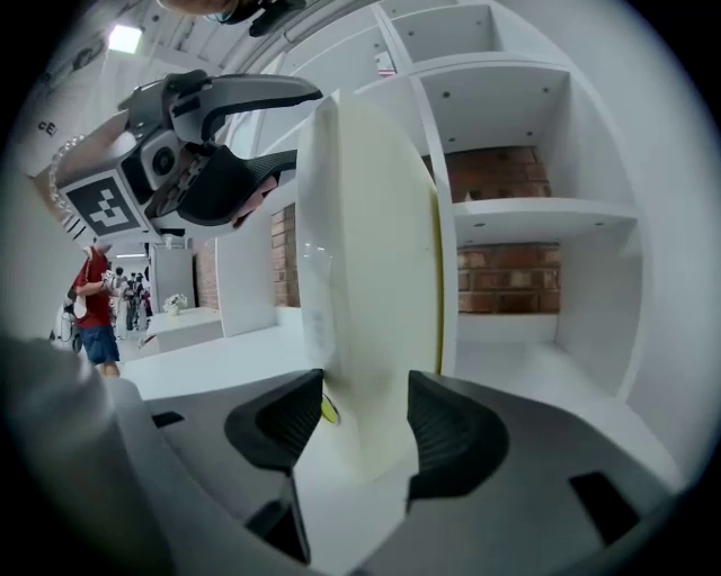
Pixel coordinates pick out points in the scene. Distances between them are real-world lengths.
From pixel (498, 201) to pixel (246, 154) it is 58.5 centimeters.
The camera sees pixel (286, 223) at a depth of 72.0 centimeters.
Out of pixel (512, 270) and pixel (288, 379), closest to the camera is pixel (288, 379).
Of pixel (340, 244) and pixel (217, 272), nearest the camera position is pixel (340, 244).
